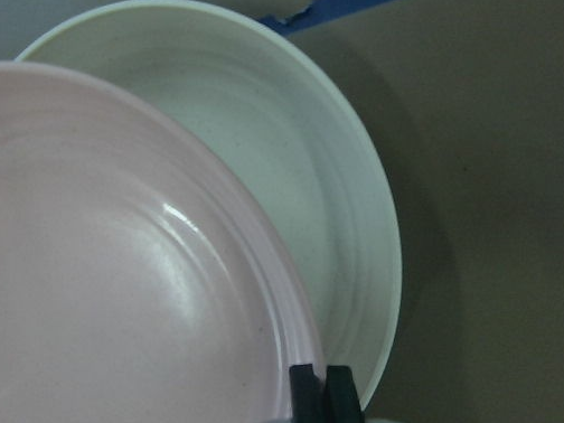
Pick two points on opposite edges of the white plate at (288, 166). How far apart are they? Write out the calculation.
Real size ~ 15.2 cm
Opposite edges: (110, 6), (400, 296)
Size in pixels = sqrt((400 - 110)**2 + (296 - 6)**2) = 410 px
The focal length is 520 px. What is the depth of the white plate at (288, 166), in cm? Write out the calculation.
Depth = focal length * real size / size in pixels = 520 * 15.2 / 410 = 19.3 cm
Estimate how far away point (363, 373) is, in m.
0.188
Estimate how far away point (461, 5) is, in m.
0.189
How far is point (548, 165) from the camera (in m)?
0.185
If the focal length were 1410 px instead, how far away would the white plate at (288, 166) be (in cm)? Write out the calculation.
Depth = focal length * real size / size in pixels = 1410 * 15.2 / 410 = 52.3 cm
